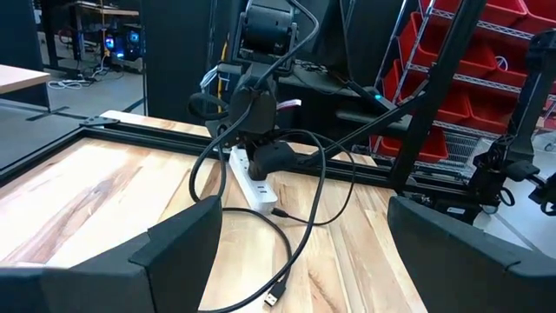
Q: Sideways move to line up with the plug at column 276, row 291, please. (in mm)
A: left by 16 millimeters
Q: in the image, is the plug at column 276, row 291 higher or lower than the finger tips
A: lower
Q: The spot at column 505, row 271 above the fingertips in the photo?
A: no
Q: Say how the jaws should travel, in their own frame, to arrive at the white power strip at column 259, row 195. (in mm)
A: left by 49 millimeters; down by 174 millimeters; forward by 349 millimeters
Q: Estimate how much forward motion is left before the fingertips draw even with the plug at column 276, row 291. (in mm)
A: 184 millimeters
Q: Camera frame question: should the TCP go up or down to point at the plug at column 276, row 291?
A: down
